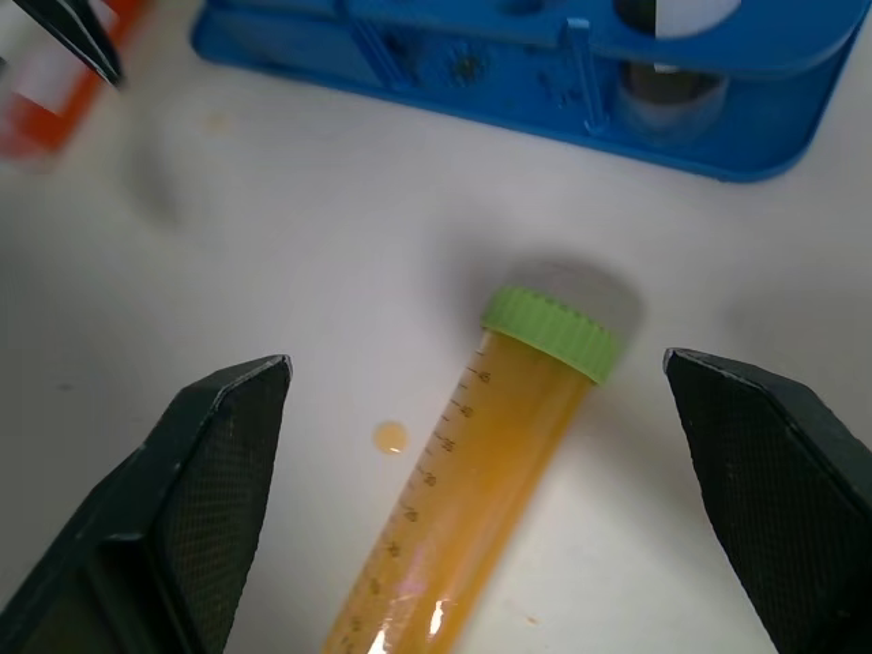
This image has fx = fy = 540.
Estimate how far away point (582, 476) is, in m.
0.147
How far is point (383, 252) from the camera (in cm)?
18.9
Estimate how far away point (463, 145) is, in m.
0.187
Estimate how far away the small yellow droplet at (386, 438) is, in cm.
18.0
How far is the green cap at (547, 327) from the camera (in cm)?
13.5
